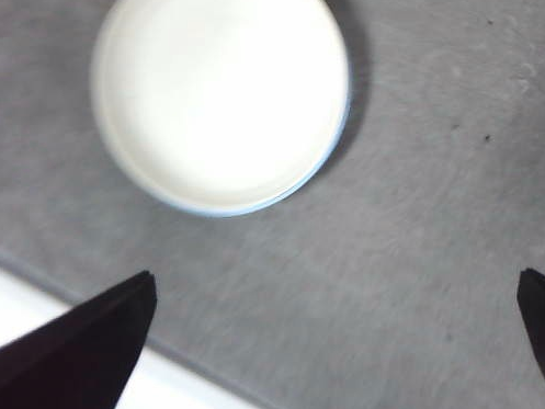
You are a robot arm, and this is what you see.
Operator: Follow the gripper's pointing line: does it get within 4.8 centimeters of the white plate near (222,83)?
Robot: nope
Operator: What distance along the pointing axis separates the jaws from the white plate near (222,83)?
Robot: around 29.9 centimeters
